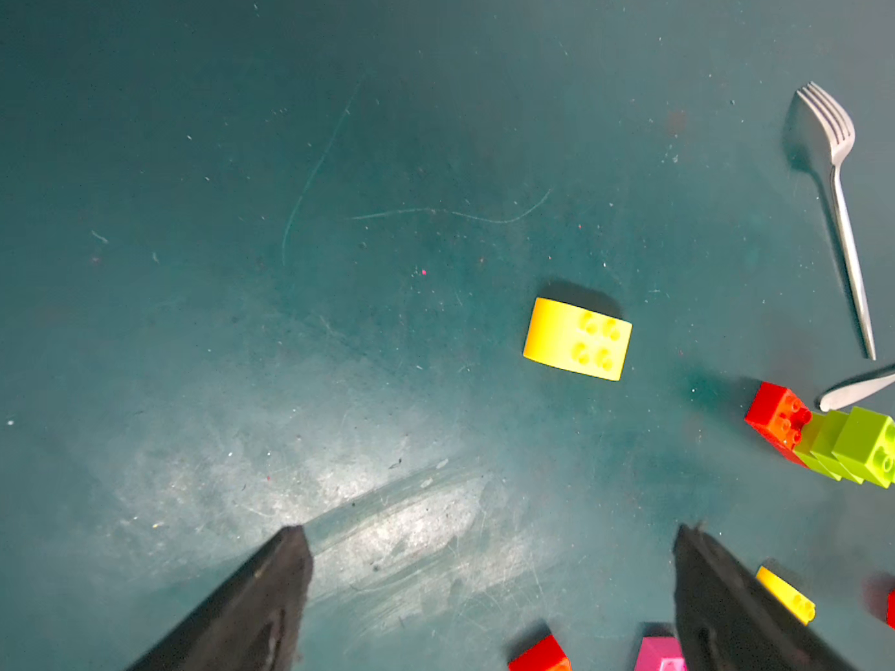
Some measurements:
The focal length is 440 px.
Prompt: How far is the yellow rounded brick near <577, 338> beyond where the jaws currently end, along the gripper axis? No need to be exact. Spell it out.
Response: fourteen centimetres

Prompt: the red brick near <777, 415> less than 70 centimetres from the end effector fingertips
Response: yes

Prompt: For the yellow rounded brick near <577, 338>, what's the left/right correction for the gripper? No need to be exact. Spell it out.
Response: right four centimetres

